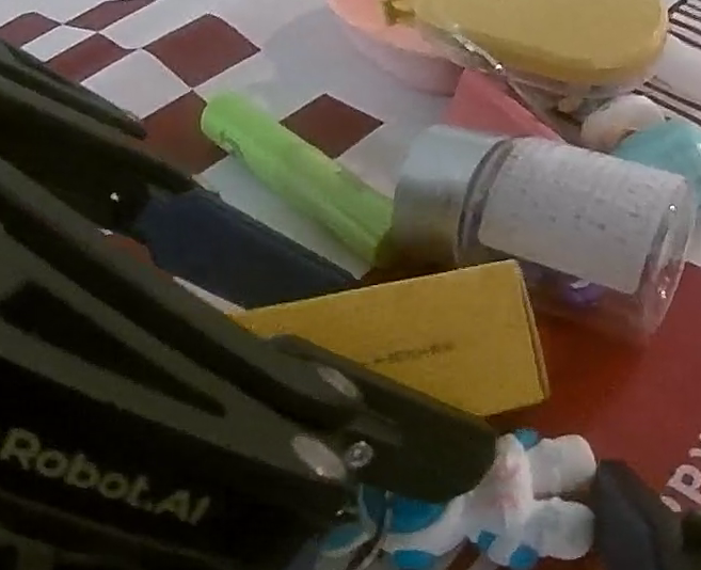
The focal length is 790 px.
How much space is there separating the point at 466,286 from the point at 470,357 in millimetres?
14

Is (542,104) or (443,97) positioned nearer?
(542,104)

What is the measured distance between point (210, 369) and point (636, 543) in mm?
61

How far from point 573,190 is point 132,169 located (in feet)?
0.311

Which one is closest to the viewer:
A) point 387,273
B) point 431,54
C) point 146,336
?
point 146,336

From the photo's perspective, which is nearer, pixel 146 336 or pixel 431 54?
pixel 146 336

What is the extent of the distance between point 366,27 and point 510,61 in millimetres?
59

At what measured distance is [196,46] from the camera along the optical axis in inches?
11.14

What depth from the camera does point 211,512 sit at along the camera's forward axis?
0.079m

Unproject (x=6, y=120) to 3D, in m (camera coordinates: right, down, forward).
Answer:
(-0.064, -0.030, 0.134)

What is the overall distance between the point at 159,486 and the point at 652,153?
0.175 meters

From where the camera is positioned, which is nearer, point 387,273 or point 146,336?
point 146,336

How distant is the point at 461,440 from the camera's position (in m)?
0.130

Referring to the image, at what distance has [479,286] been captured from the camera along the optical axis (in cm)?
15.8

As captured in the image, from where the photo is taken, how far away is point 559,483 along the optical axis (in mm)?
147

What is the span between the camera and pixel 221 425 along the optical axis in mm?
80

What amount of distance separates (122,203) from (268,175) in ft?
0.258

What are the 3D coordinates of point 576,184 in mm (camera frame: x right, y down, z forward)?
(50, -23, 172)

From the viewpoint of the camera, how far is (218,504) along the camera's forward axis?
0.079m

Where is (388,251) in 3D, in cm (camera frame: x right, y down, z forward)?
(1.0, -0.9, 20.6)

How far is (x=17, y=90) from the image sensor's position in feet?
0.450

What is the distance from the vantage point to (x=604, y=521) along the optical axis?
0.114 meters

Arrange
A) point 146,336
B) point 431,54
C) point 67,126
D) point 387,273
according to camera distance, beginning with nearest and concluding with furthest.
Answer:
point 146,336, point 67,126, point 387,273, point 431,54
